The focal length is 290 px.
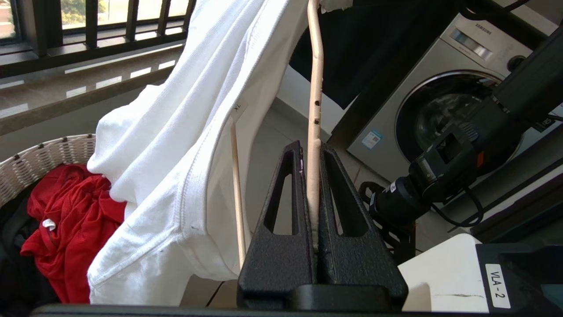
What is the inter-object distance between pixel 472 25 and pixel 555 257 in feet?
3.782

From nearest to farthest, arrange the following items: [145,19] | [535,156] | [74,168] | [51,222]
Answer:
[51,222] < [74,168] < [145,19] < [535,156]

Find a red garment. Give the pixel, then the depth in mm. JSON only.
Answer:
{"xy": [70, 220], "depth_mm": 455}

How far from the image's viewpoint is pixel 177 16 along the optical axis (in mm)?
1040

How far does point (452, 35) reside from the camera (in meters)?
1.108

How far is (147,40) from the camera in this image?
913 millimetres

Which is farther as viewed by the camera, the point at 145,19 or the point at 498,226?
the point at 498,226

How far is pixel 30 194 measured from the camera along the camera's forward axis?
49.4cm

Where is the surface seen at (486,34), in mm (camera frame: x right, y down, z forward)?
(783, -487, 1072)

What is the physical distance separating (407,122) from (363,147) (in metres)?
0.255

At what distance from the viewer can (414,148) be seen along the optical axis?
1.394 m

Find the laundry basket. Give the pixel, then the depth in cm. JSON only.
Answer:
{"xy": [44, 153], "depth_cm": 53.2}

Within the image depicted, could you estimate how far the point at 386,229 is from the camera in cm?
58.6

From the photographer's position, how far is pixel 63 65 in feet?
2.351

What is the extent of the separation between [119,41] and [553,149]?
1671 mm

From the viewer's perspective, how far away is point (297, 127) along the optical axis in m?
1.526

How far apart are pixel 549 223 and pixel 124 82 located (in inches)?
66.33

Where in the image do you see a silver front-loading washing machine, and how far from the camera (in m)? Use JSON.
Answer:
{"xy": [444, 110], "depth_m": 1.275}

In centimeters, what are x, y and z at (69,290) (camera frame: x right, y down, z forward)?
(-31.7, 19.1, 42.4)

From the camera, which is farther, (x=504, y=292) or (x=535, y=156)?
(x=535, y=156)
